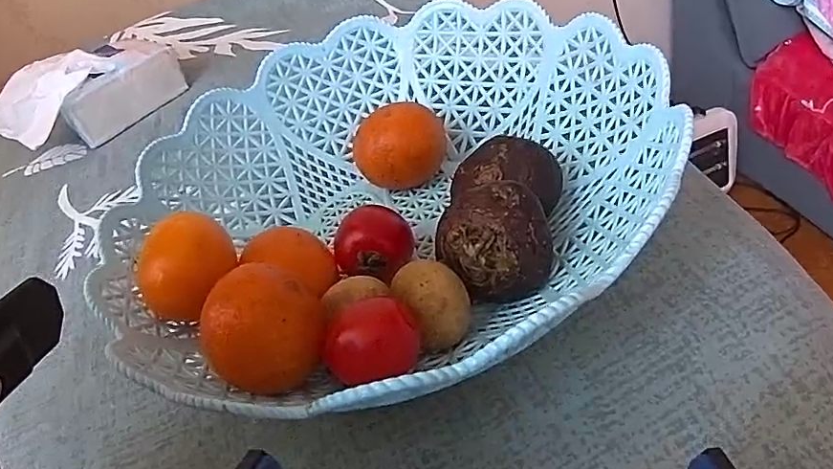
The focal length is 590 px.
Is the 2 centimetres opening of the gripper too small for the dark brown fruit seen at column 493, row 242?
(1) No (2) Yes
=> (2)
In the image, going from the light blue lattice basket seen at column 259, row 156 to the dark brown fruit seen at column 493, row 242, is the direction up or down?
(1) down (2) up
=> (1)
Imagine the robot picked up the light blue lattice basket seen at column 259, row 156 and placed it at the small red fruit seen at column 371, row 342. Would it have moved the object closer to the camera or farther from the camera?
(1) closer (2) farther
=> (1)
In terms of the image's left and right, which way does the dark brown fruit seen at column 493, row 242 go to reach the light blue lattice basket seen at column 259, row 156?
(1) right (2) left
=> (2)
